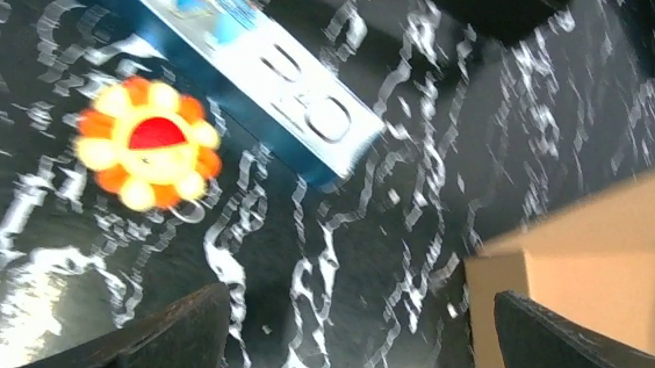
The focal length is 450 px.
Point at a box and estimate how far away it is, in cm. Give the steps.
Position in the image: (232, 50)
Opposite edges: (193, 81), (256, 8)
Apparent size = sqrt((256 - 193)**2 + (81 - 8)**2) = 96 px
True size ~ 5.4 cm
Distance from the camera = focal length * true size / apparent size = 450 * 5.4 / 96 = 25.3 cm
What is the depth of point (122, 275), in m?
0.234
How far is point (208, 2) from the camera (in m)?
0.235
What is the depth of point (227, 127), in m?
0.269
